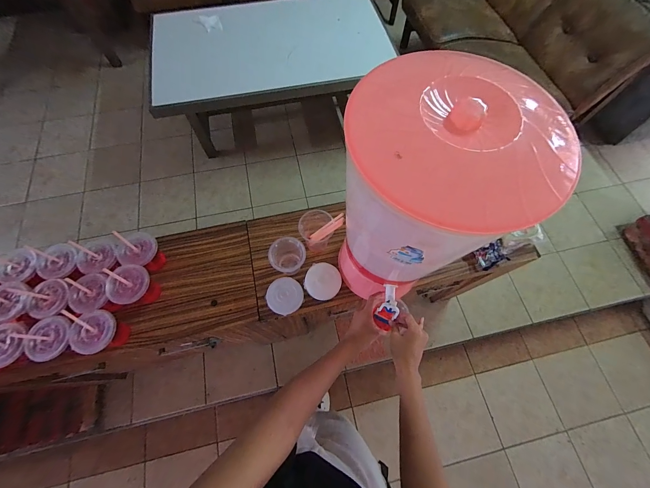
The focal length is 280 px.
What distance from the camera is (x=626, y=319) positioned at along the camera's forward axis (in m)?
1.336

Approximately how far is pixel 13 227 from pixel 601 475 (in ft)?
9.097

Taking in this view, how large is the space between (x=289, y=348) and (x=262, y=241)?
0.632m

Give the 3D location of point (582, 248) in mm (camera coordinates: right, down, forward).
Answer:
(1252, 22, 1360)

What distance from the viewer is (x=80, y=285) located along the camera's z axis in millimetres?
636

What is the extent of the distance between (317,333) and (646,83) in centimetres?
195.1

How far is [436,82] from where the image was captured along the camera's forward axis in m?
0.332

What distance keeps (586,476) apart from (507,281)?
80.0 cm

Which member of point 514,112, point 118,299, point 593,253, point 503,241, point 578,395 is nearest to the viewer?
point 514,112

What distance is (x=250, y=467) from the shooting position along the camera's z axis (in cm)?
28.8

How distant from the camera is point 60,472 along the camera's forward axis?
107.6cm

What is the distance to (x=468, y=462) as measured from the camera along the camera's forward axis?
45.04 inches

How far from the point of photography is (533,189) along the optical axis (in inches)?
11.19

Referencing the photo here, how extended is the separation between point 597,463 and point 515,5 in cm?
223.0

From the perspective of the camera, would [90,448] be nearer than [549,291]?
Yes

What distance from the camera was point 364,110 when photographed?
331 mm

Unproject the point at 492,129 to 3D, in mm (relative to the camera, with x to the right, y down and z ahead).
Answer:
(183, -125, 307)

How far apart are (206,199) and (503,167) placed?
57.23 inches

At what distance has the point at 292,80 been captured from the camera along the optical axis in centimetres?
159.9

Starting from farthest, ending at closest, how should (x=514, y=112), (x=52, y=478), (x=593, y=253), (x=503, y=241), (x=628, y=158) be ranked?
(x=628, y=158) > (x=593, y=253) > (x=52, y=478) > (x=503, y=241) > (x=514, y=112)

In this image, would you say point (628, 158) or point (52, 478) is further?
point (628, 158)

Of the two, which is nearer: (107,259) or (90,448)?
(107,259)

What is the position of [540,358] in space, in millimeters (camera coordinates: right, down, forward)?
(999, 533, 1299)
